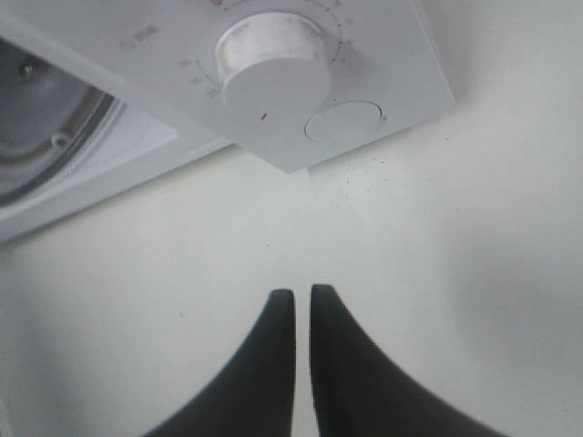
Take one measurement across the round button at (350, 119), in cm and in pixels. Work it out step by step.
Actual span ~ 3.4 cm
Endpoints: (306, 132), (380, 111)
Apparent span = sqrt((380 - 306)**2 + (132 - 111)**2) = 77 px
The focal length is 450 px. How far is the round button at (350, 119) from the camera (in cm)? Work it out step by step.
Distance from the camera = focal length * actual span / apparent span = 450 * 3.4 / 77 = 19.9 cm
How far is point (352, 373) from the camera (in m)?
0.079
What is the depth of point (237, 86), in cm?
15.0
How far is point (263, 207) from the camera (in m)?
0.260
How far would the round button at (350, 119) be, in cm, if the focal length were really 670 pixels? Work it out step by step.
Distance from the camera = focal length * actual span / apparent span = 670 * 3.4 / 77 = 29.6 cm
